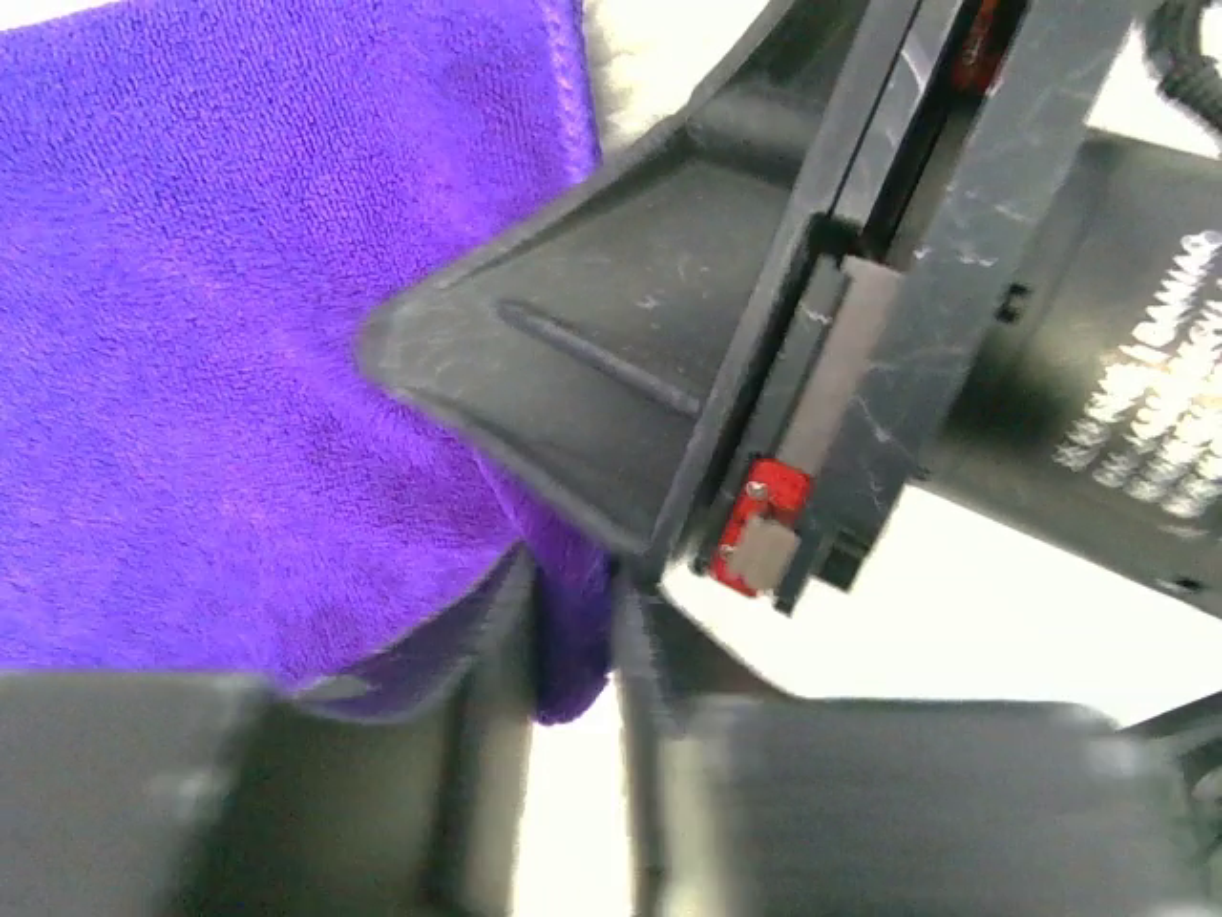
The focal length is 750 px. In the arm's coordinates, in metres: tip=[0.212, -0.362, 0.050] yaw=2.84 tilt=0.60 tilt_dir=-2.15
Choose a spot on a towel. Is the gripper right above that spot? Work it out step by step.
Towel: at (231, 172)
Going straight down, the gripper lands at: (578, 552)
Error right in the image ≈ -0.063 m
Error up in the image ≈ 0.071 m
Image right, in the arm's axes = (cos(yaw), sin(yaw)) = (cos(2.84), sin(2.84)) = (-0.955, 0.297)
Image up, in the arm's axes = (-sin(yaw), cos(yaw)) = (-0.297, -0.955)
Move = error right * image right + error up * image up = -0.063 * (-0.955, 0.297) + 0.071 * (-0.297, -0.955) = (0.039, -0.087) m
Goal = tip + move = (0.212, -0.362) + (0.039, -0.087) = (0.251, -0.449) m
Distance to move = sqrt(0.039^2 + (-0.087)^2) = 0.095 m
Lined up (within 0.02 m)? 0.095 >= 0.02, so no
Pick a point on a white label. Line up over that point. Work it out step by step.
White label: at (1142, 438)
Going straight down, the gripper lands at: (578, 552)
Error right in the image ≈ 0.059 m
Error up in the image ≈ 0.038 m
Image right, in the arm's axes = (cos(yaw), sin(yaw)) = (cos(2.84), sin(2.84)) = (-0.955, 0.297)
Image up, in the arm's axes = (-sin(yaw), cos(yaw)) = (-0.297, -0.955)
Move = error right * image right + error up * image up = 0.059 * (-0.955, 0.297) + 0.038 * (-0.297, -0.955) = (-0.068, -0.019) m
Goal = tip + move = (0.212, -0.362) + (-0.068, -0.019) = (0.144, -0.381) m
Distance to move = sqrt((-0.068)^2 + (-0.019)^2) = 0.071 m
Lined up to begin with (within 0.02 m)? 0.071 >= 0.02, so no
